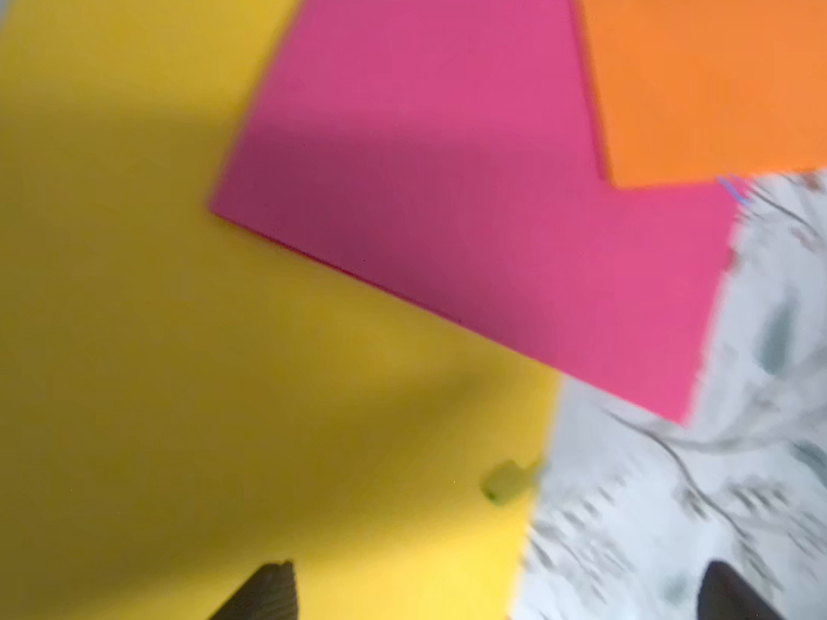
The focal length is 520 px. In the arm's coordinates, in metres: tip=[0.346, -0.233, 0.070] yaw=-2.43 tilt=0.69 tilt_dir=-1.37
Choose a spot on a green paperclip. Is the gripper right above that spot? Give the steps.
Green paperclip: pixel (506, 481)
Spot straight below the gripper: (426, 519)
Gap right in the picture ≈ 0.024 m
Gap up in the picture ≈ 0.007 m
Picture right, in the arm's axes = (cos(yaw), sin(yaw)) = (cos(-2.43), sin(-2.43)) = (-0.757, -0.653)
Picture up, in the arm's axes = (-sin(yaw), cos(yaw)) = (0.653, -0.757)
Move = gap right * picture right + gap up * picture up = 0.024 * (-0.757, -0.653) + 0.007 * (0.653, -0.757) = (-0.014, -0.021) m
Target = tip + move = (0.346, -0.233) + (-0.014, -0.021) = (0.332, -0.254) m
Distance to move = sqrt((-0.014)^2 + (-0.021)^2) = 0.025 m
Lined up (within 0.02 m)? 0.025 >= 0.02, so no
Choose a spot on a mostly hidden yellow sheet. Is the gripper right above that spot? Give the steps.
Mostly hidden yellow sheet: pixel (110, 352)
Spot straight below the gripper: (426, 519)
Gap right in the picture ≈ -0.072 m
Gap up in the picture ≈ 0.040 m
Picture right, in the arm's axes = (cos(yaw), sin(yaw)) = (cos(-2.43), sin(-2.43)) = (-0.757, -0.653)
Picture up, in the arm's axes = (-sin(yaw), cos(yaw)) = (0.653, -0.757)
Move = gap right * picture right + gap up * picture up = -0.072 * (-0.757, -0.653) + 0.040 * (0.653, -0.757) = (0.081, 0.017) m
Target = tip + move = (0.346, -0.233) + (0.081, 0.017) = (0.427, -0.216) m
Distance to move = sqrt(0.081^2 + 0.017^2) = 0.083 m
Lined up (within 0.02 m)? 0.083 >= 0.02, so no
